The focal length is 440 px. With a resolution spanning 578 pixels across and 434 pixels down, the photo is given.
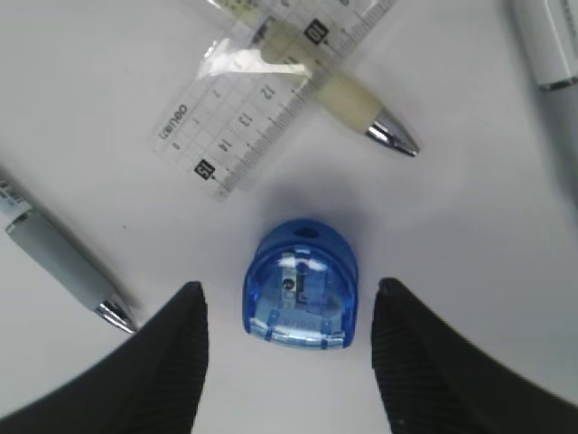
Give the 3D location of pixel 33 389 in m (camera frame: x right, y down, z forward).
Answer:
(-0.112, 0.082, 0.194)

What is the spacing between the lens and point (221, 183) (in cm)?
13.3

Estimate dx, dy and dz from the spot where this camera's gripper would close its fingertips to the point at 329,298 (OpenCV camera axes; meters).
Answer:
(0.013, 0.005, 0.016)

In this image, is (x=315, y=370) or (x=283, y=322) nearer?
(x=283, y=322)

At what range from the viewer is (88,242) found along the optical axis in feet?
0.53

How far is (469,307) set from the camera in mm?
150

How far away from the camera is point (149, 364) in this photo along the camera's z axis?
78 millimetres

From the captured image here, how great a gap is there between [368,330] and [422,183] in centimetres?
5.8

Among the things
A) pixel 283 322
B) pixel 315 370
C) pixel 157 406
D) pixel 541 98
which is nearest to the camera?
pixel 157 406

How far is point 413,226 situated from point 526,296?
0.145 ft

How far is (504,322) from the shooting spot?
0.15 m

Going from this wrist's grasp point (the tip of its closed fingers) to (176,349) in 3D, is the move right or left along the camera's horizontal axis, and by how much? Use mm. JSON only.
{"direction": "left", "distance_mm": 22}

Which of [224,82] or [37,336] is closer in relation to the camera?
[224,82]

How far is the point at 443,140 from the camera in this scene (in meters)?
0.13

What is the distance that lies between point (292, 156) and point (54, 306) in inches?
4.47

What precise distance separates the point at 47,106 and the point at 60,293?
72mm

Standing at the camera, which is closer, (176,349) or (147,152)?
(176,349)

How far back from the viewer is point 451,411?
69 millimetres

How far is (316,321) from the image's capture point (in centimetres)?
14.0

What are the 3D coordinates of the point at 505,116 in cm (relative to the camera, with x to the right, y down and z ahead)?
(6.1, -2.4, 12.7)

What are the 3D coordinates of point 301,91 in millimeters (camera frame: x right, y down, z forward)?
(3, -30, 122)

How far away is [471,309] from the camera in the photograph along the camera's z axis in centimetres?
15.0

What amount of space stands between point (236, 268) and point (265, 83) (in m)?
0.07

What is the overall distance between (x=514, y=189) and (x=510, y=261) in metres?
0.02

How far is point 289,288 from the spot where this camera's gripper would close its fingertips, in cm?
1.6

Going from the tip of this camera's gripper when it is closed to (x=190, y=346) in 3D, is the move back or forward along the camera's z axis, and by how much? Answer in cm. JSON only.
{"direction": "back", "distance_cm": 2.1}

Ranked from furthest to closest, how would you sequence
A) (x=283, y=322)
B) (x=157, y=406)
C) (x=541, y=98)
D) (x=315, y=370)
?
(x=315, y=370)
(x=283, y=322)
(x=541, y=98)
(x=157, y=406)
